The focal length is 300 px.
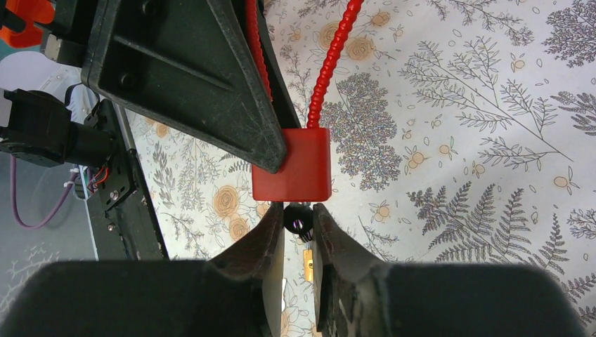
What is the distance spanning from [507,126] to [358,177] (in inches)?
5.44

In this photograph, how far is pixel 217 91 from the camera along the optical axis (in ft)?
0.40

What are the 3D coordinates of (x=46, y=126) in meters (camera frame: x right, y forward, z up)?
(-0.333, 0.392, 0.059)

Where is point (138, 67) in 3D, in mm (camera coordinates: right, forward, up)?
(-69, 127, 44)

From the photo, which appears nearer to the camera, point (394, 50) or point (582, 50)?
point (582, 50)

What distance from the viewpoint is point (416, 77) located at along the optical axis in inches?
11.99

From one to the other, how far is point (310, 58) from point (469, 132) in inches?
7.75

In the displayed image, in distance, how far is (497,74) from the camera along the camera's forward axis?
0.27 meters

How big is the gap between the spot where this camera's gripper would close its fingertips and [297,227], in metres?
0.01

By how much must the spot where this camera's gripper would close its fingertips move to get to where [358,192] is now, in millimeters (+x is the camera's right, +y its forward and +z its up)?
(59, 157, -2)

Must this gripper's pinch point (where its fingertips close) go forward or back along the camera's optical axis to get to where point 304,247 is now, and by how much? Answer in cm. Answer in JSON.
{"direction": "forward", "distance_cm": 17.1}

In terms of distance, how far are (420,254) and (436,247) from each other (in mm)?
15

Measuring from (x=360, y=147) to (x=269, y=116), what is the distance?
0.21 m

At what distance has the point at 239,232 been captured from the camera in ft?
1.18

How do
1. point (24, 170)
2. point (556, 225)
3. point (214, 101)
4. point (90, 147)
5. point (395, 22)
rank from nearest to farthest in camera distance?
1. point (214, 101)
2. point (556, 225)
3. point (395, 22)
4. point (90, 147)
5. point (24, 170)

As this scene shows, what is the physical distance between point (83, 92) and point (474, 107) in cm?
65.9

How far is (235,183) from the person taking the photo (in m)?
0.38

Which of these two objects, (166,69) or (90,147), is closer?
(166,69)

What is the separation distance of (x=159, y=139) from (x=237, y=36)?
393mm

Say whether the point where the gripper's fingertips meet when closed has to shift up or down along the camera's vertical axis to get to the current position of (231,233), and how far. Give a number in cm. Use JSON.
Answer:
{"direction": "down", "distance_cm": 5.5}

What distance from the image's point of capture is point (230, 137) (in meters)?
0.12

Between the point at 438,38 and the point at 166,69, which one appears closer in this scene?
the point at 166,69

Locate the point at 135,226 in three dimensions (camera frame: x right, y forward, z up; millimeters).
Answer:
(-241, 440, -79)

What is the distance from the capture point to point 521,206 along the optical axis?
24.5 centimetres

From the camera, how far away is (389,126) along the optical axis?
12.07 inches

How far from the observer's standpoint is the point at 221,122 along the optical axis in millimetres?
125

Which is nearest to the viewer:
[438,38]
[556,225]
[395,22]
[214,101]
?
[214,101]
